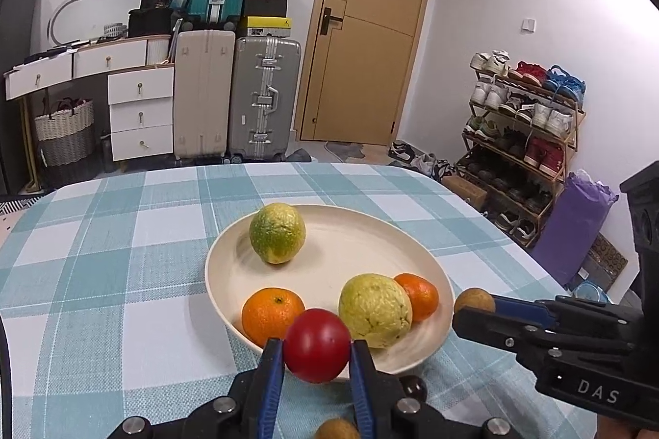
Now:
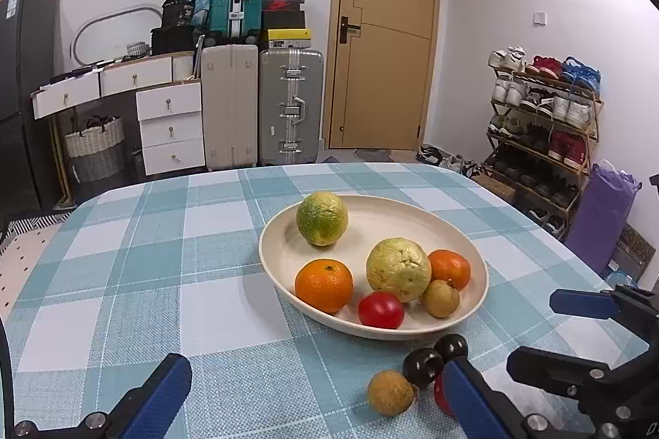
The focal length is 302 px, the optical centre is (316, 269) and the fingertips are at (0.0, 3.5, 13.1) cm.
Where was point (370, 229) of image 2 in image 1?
[331, 243]
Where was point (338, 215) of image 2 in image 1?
[294, 232]
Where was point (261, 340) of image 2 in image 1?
[205, 373]
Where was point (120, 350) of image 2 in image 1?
[64, 377]
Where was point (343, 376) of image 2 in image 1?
[290, 417]
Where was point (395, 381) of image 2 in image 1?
[344, 434]
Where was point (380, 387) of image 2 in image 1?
[328, 438]
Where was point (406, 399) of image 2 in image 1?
out of view
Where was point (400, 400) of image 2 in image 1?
out of view
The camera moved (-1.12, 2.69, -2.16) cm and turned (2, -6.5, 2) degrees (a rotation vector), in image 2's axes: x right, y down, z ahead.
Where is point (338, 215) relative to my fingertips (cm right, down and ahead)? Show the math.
In image 1: (294, 232)
Lens distortion: small
With the camera's turn undone = (294, 232) rotated by (-2, 6.5, -2) degrees = (327, 243)
Disparity in y = 243 - 215 = 28 px
Pixels from centre = 243 - 269 = -26 px
Depth = (focal length * move down - pixels from centre * move ahead) / disparity = (302 * 2.69 - (-26) * (-2.16)) / 28 = (812.38 - 56.16) / 28 = 756.22 / 28 = 27.0 cm
Right of the camera = (x - centre x) * depth / focal length = (338 - 316) * 27.0 / 302 = 2.0 cm
Down from the camera = (y - centre y) * depth / focal length = (215 - 269) * 27.0 / 302 = -4.8 cm
Offset = (right, down, depth) - fingertips = (2.0, -4.8, 27.0) - (0.0, 3.5, 13.1) = (2.0, -8.3, 13.9) cm
Between the fingers? no
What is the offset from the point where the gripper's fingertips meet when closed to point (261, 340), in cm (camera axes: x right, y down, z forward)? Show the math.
In image 1: (205, 373)
Lens distortion: too large to triangulate
Estimated depth: about 20.6 cm
Right of the camera: about -3.9 cm
Down from the camera: about 5.0 cm
Offset = (right, down, depth) - fingertips = (-3.9, 5.0, 20.6) - (0.0, 3.5, 13.1) = (-3.9, 1.5, 7.5) cm
Between the fingers? no
